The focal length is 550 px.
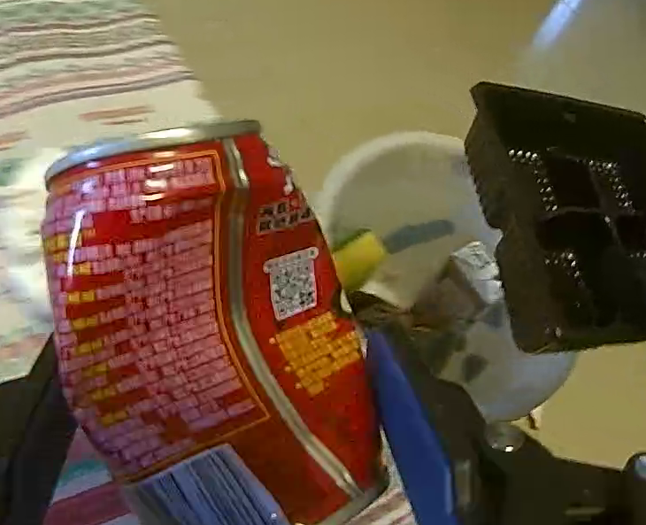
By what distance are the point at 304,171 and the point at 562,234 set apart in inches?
21.23

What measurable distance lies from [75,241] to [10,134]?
0.18m

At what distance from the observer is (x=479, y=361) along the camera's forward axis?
40.5 cm

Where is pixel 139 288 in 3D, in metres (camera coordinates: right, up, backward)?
(-0.030, -0.005, -0.085)

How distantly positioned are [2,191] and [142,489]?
6.91 inches

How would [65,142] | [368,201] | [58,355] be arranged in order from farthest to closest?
1. [368,201]
2. [65,142]
3. [58,355]

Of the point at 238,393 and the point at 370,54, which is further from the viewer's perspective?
the point at 370,54

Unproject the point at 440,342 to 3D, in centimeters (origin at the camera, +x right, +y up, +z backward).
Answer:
(9.1, -6.2, -41.0)

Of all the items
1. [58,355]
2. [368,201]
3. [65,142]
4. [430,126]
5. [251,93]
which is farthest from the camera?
[430,126]

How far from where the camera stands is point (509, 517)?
0.211 feet

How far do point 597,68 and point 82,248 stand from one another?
4.883ft

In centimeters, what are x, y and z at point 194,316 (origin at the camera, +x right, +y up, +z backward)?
(-2.1, -0.9, -8.9)

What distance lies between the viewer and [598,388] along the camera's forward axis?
2.334 ft

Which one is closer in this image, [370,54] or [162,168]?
[162,168]

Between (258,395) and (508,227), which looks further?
(508,227)

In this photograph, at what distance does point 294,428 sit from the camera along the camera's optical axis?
0.09m

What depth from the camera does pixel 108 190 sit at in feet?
0.28

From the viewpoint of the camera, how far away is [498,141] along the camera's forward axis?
0.20m

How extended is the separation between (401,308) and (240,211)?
0.33 m

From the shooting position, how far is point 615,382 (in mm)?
729

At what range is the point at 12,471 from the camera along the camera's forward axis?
6.6 cm

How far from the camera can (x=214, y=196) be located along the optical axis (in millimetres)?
91

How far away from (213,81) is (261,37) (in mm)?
147
